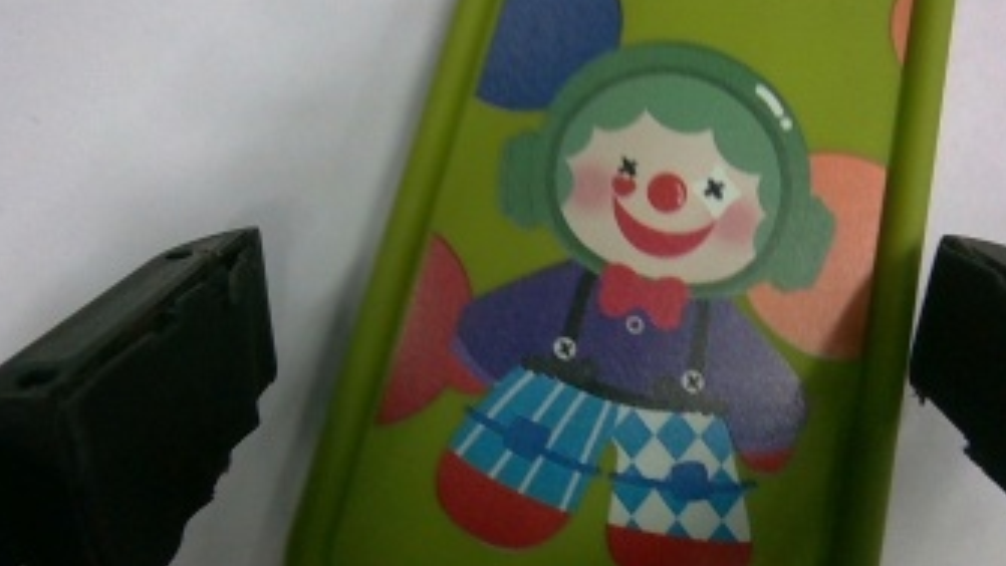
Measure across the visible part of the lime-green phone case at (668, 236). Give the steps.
Real span ≈ 7.6 cm
Edge pixels: (397, 200), (917, 270)
Apparent span = √((917 − 397)² + (270 − 200)²) = 525 px
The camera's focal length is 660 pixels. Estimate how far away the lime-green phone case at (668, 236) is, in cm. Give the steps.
Depth = focal length × real span ÷ apparent span = 660 × 7.6 ÷ 525 = 9.6 cm
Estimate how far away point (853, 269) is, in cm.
9.4
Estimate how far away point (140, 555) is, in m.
0.06
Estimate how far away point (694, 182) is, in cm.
9.7
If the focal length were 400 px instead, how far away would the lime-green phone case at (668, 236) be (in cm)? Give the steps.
Depth = focal length × real span ÷ apparent span = 400 × 7.6 ÷ 525 = 5.8 cm
